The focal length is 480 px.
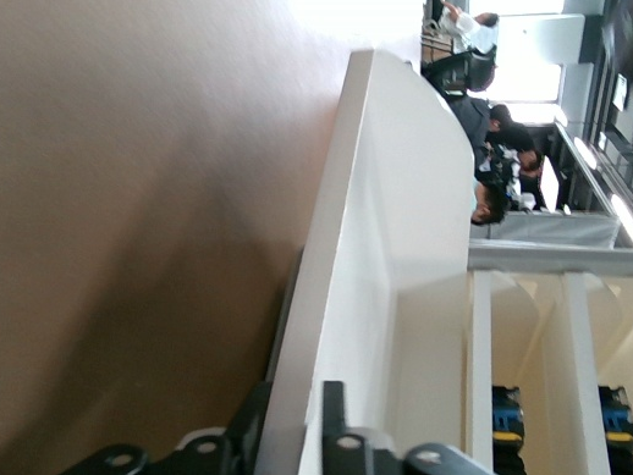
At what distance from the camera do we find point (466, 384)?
333mm

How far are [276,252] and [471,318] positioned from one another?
15.3 cm

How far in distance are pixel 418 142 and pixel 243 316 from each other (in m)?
0.16

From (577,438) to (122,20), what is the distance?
0.34m

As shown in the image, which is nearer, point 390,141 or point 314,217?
point 314,217

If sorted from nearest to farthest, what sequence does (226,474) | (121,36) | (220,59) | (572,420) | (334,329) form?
(226,474), (121,36), (334,329), (220,59), (572,420)

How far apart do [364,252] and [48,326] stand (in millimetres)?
169

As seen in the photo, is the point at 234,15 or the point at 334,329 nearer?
the point at 334,329

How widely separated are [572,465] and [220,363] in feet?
0.76

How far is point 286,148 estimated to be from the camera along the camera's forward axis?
36.8 cm

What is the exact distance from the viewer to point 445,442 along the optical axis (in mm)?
317

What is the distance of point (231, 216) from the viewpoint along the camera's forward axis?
11.21 inches

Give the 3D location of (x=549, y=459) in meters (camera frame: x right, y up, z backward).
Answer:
(0.173, -0.165, -0.347)

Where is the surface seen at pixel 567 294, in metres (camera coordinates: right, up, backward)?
(0.187, -0.043, -0.347)

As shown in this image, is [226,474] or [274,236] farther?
[274,236]

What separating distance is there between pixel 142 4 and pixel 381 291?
0.21 metres

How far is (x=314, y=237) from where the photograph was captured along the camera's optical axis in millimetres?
166

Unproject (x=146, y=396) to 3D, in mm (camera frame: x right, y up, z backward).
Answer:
(-76, -71, -215)

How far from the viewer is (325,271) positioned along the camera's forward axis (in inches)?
6.13

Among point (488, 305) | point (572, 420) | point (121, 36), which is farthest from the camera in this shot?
point (488, 305)

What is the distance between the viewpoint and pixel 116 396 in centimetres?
19.5

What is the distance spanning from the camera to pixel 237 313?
0.30m

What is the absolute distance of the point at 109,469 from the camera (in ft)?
0.36
